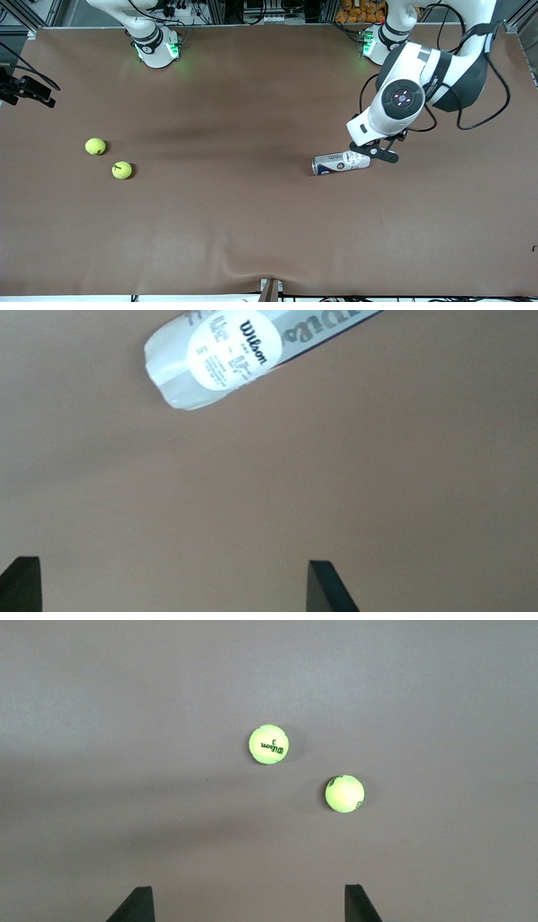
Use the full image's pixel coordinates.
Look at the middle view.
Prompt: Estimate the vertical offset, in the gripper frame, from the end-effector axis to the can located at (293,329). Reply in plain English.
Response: Roughly 10.9 centimetres up.

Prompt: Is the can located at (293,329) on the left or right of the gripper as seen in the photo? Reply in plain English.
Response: Should be right.

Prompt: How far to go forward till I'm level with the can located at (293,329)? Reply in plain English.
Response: About 16.7 centimetres along the axis.

